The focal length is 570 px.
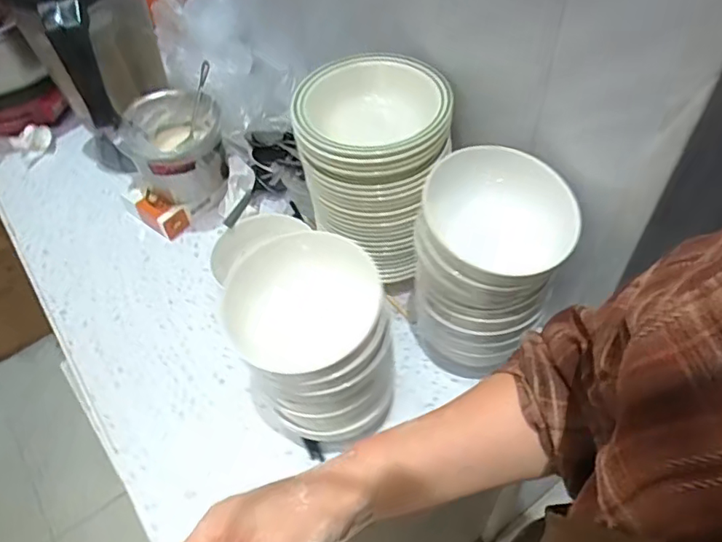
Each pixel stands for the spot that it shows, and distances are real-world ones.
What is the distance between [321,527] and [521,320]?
0.953 feet

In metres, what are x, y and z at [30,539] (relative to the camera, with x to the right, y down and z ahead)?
(-0.802, 0.652, 1.380)

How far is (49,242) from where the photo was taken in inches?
30.10

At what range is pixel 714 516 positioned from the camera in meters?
0.172

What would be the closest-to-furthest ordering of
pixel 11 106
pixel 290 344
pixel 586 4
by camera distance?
pixel 586 4, pixel 290 344, pixel 11 106

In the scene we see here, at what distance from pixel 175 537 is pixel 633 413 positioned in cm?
47.0

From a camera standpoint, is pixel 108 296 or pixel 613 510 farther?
pixel 108 296

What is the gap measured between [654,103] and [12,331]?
1647mm

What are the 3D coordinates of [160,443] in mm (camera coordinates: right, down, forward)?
(-209, 179, 591)

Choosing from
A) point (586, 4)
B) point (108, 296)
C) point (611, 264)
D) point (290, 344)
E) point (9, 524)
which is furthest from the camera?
point (9, 524)

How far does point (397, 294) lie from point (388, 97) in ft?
0.760

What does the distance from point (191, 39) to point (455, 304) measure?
2.005 ft

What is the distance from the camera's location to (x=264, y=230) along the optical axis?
68.1cm

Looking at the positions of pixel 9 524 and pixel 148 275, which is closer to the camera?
pixel 148 275

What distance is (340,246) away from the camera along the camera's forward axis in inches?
19.12

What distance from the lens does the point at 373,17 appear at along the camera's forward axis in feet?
1.993

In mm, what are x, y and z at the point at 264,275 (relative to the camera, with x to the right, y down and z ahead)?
(-81, 4, 478)

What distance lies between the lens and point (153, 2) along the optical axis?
85.5 centimetres

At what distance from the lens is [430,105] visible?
548mm

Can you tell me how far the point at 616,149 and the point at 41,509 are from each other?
5.165 ft

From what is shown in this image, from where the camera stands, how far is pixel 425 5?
49.8 cm

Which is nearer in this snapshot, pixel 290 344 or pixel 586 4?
pixel 586 4

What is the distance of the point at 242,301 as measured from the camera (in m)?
0.465
